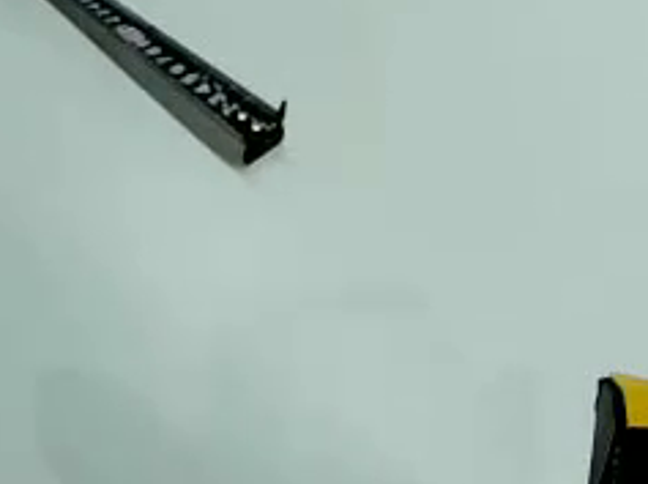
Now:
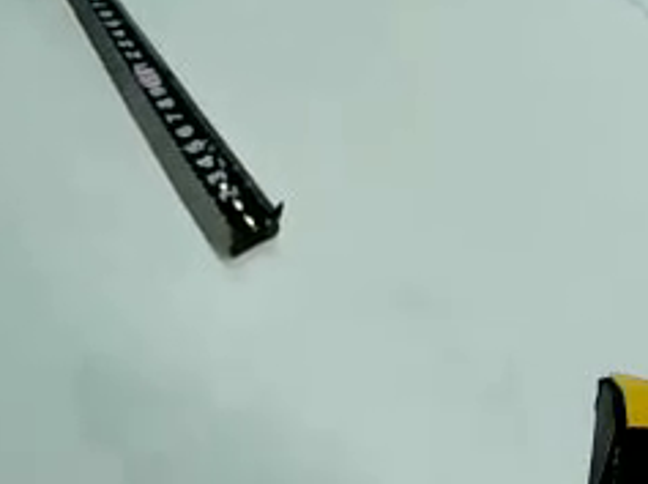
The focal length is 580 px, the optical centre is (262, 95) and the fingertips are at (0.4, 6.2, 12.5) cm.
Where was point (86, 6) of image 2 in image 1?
out of view
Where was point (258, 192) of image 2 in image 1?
[258, 102]
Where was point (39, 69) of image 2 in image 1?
[21, 48]
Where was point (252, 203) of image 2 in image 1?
[255, 112]
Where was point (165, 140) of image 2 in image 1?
[157, 80]
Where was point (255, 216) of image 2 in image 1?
[261, 122]
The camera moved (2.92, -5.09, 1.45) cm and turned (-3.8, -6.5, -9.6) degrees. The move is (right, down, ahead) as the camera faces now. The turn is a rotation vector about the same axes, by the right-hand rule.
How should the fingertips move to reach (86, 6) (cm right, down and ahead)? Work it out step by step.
Same point in image 1: out of view, so can't triangulate
Depth by eye ≈ 32.7 cm
Right of the camera ≈ -10.4 cm
Down from the camera ≈ -5.2 cm
Offset = (right, down, depth) - fingertips = (-10.4, -5.2, 32.7) - (0.4, 6.2, 12.5) = (-10.8, -11.4, 20.2) cm
Is that point where the fingertips would close? no
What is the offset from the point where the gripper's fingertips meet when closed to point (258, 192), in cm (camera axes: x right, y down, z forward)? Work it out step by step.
Same point in image 1: (258, 102)
Lens distortion: small
With the camera's turn undone = (258, 102) rotated by (3.8, 6.5, 9.6) degrees = (326, 68)
Parallax in y = 68 - 192 = -124 px
Pixels from centre = 68 - 95 = -27 px
Depth = (focal length · move down - pixels from centre · move ahead) / parallax = (580 · (-5.09) - (-27) · 1.45) / (-124) = (-2952.2 - (-39.15)) / (-124) = -2913.05 / (-124) = 23.5 cm
Right of the camera = (x - centre x) · depth / focal length = (258 - 262) · 23.5 / 580 = -0.2 cm
Down from the camera = (y - centre y) · depth / focal length = (192 - 95) · 23.5 / 580 = 3.9 cm
Offset = (right, down, depth) - fingertips = (-0.2, 3.9, 23.5) - (0.4, 6.2, 12.5) = (-0.6, -2.3, 11.0) cm
Is that point where the fingertips would close? no
